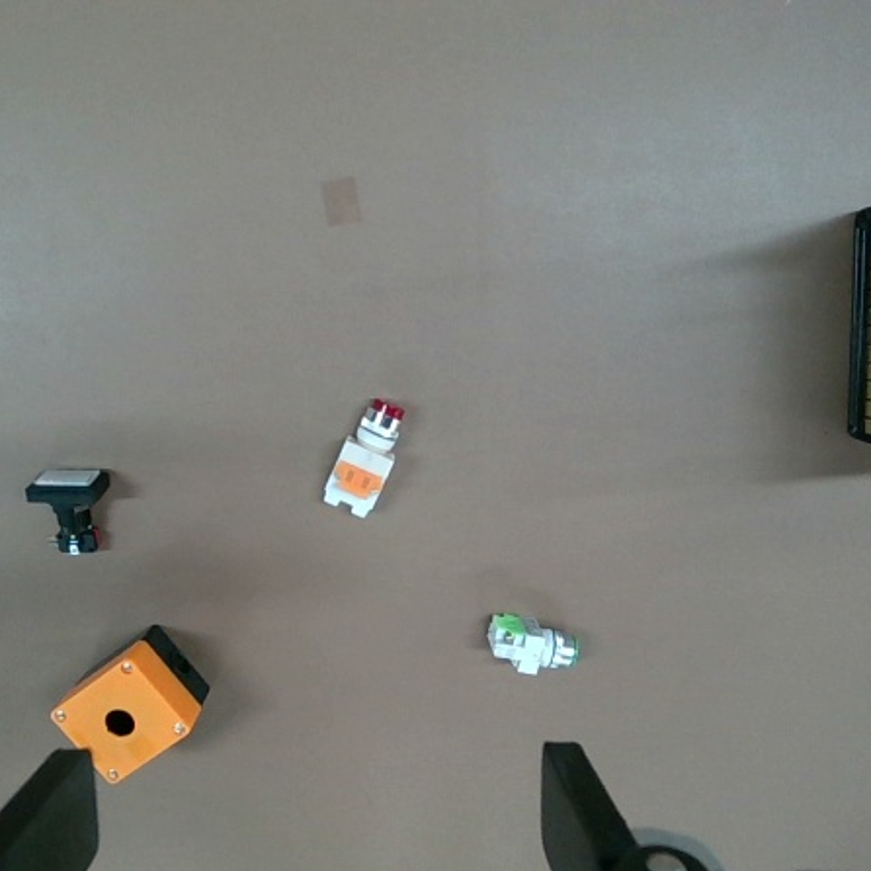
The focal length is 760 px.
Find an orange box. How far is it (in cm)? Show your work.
Location: (129, 705)
Opposite edges: (101, 666), (167, 749)
Apparent size = √((167 - 101)² + (749 - 666)²) = 106 px
Physical size ≈ 7.4 cm
Depth = focal length × physical size / apparent size = 760 × 7.4 / 106 = 53.1 cm
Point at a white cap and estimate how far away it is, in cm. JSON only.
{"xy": [69, 500], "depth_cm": 52.0}
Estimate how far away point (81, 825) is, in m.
0.144
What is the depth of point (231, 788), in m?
0.623
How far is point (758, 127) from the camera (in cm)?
50.2
